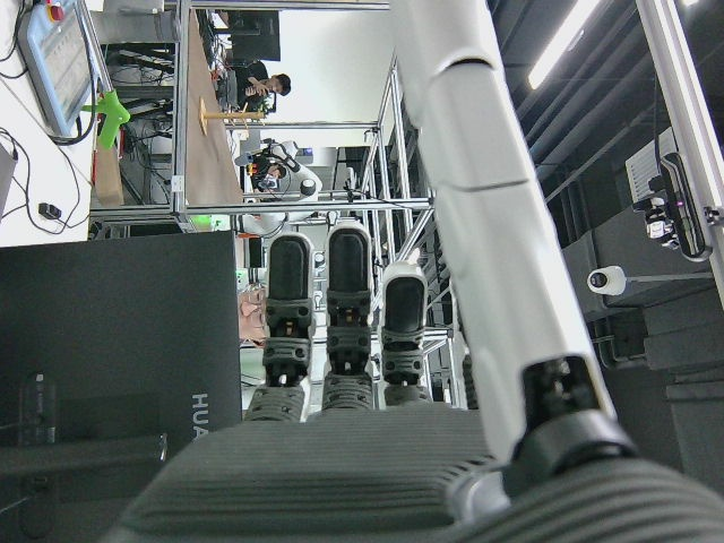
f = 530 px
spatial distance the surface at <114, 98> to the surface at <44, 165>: 9 inches
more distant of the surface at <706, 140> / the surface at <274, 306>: The surface at <706, 140>
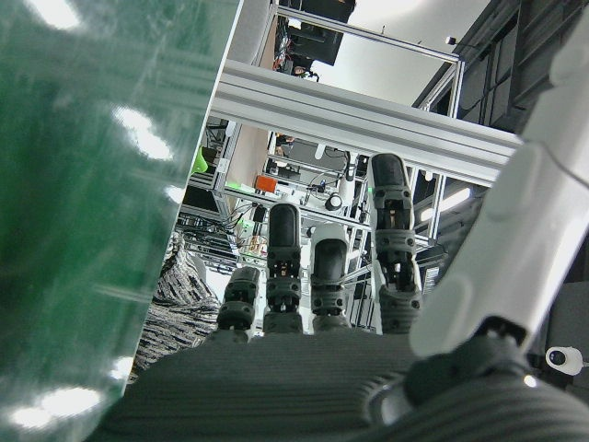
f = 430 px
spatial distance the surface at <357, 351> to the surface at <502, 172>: 2 inches
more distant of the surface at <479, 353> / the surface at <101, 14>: The surface at <101, 14>
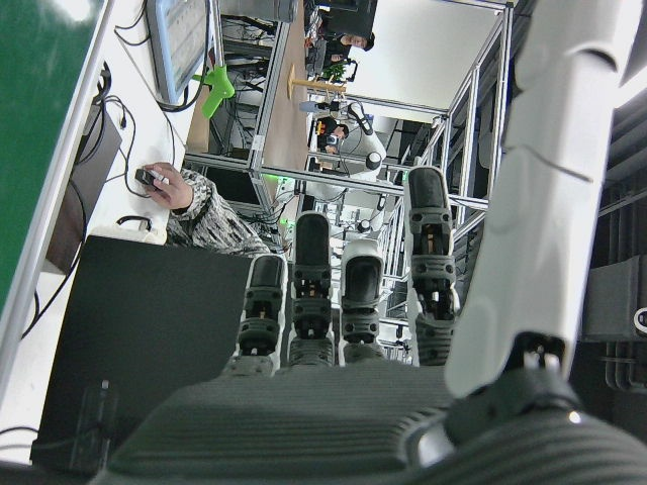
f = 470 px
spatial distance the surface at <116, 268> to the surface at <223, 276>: 5 inches
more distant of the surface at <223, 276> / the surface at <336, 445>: The surface at <223, 276>
